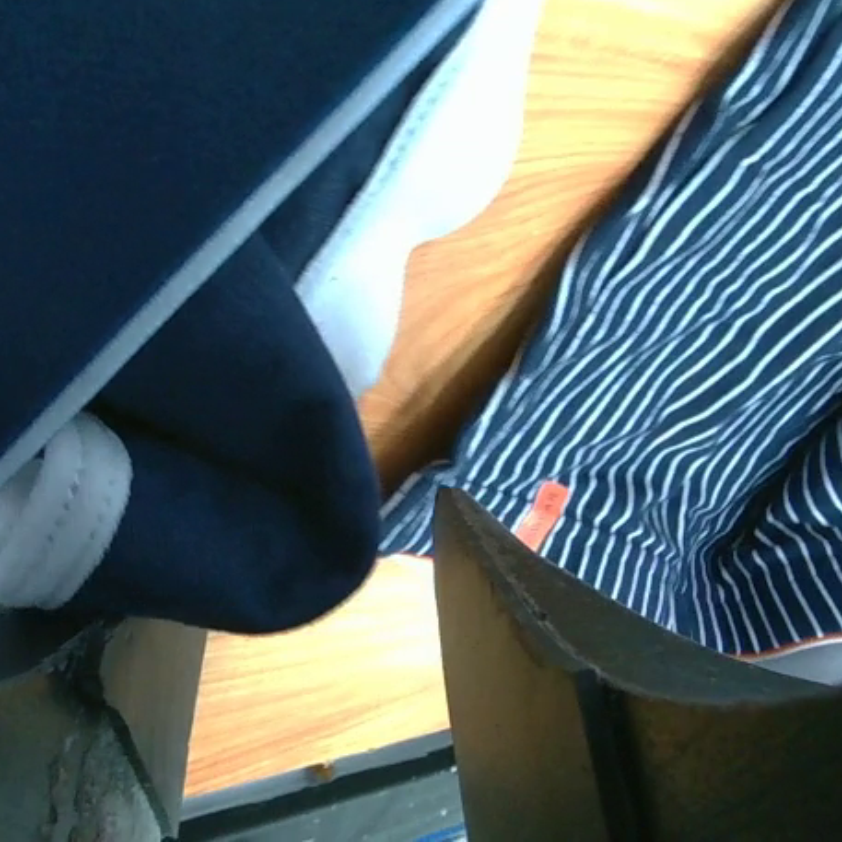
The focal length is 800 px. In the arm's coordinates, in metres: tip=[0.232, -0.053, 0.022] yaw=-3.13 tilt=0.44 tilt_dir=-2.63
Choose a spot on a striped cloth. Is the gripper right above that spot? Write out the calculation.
Striped cloth: at (791, 408)
Where the gripper would land: (287, 436)
Offset right in the picture ~ 0.145 m
Offset up in the picture ~ -0.029 m, ignoring height (the point only appears above the landing spot because of the viewpoint)
Picture right, in the arm's axes = (cos(yaw), sin(yaw)) = (cos(-3.13), sin(-3.13)) = (-1.000, -0.012)
Picture up, in the arm's axes = (-sin(yaw), cos(yaw)) = (0.012, -1.000)
Move = offset right * picture right + offset up * picture up = 0.145 * (-1.000, -0.012) + (-0.029) * (0.012, -1.000) = (-0.145, 0.027) m
Goal = tip + move = (0.232, -0.053) + (-0.145, 0.027) = (0.087, -0.026) m
Distance to move = sqrt((-0.145)**2 + 0.027**2) = 0.147 m
Lined up (within 0.02 m)? 0.147 >= 0.02, so no
